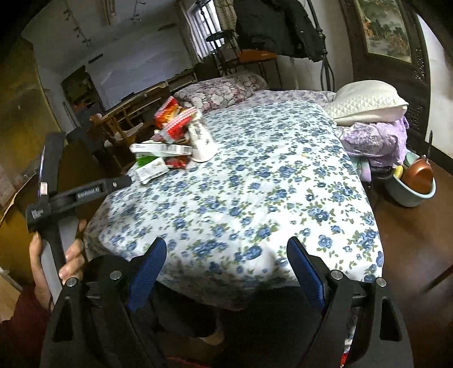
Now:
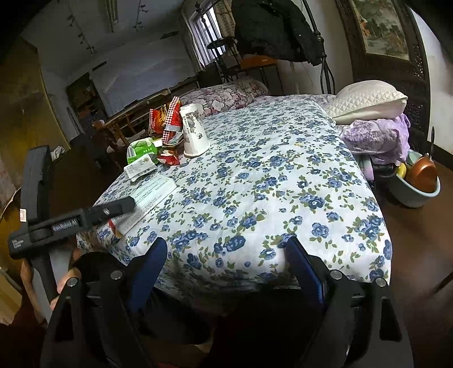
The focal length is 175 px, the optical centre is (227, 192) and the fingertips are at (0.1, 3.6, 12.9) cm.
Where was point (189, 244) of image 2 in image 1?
[210, 253]
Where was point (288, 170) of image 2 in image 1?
[297, 182]
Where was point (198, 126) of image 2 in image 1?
[204, 133]
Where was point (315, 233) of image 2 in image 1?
[321, 244]
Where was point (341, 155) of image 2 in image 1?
[344, 169]
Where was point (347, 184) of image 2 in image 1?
[349, 198]
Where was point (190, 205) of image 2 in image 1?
[207, 213]
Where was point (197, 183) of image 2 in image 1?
[210, 191]
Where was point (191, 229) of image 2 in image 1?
[211, 239]
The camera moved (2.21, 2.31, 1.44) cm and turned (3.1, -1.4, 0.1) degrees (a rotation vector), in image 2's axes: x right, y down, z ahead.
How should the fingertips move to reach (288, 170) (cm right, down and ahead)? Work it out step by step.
Match in image 1: (297, 182)
Lens distortion: small
With the camera's turn undone = (297, 182) rotated by (-3.1, 1.4, -0.1) degrees = (302, 191)
Parallax in y = 191 - 170 = 21 px
Pixels from centre = 191 - 192 = -1 px
Depth = (focal length * move down - pixels from centre * move ahead) / parallax = (175 * 2.31 - (-1) * 1.44) / 21 = (404.25 - (-1.44)) / 21 = 405.69 / 21 = 19.3 cm
Right of the camera: about 7.1 cm
Down from the camera: about -2.6 cm
From the fingertips = (right, down, depth) - fingertips = (7.1, -2.6, 19.3) - (0.1, 3.6, 12.9) = (7.0, -6.2, 6.4) cm
Between the fingers? no
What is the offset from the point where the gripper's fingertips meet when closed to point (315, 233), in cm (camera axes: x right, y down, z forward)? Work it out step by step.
Match in image 1: (321, 244)
Lens distortion: too large to triangulate
Depth by eye: about 11.9 cm
Right of the camera: about 6.7 cm
Down from the camera: about 3.1 cm
From the fingertips = (right, down, depth) - fingertips = (6.7, 3.1, 11.9) - (0.1, 3.6, 12.9) = (6.6, -0.5, -1.0) cm
Between the fingers? no
